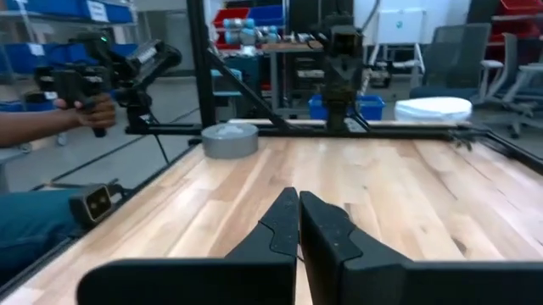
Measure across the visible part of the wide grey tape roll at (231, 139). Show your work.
Actual size ≈ 12.6 cm
Edge pixels: (203, 141), (257, 141)
Size in pixels = 257 - 203 = 54 px
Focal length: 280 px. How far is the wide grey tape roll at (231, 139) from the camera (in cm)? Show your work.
Depth = focal length * actual size / size in pixels = 280 * 12.6 / 54 = 65.3 cm
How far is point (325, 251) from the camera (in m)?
0.070
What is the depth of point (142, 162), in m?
2.644
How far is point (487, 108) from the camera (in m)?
3.250
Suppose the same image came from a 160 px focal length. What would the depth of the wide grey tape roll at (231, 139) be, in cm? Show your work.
Depth = focal length * actual size / size in pixels = 160 * 12.6 / 54 = 37.3 cm
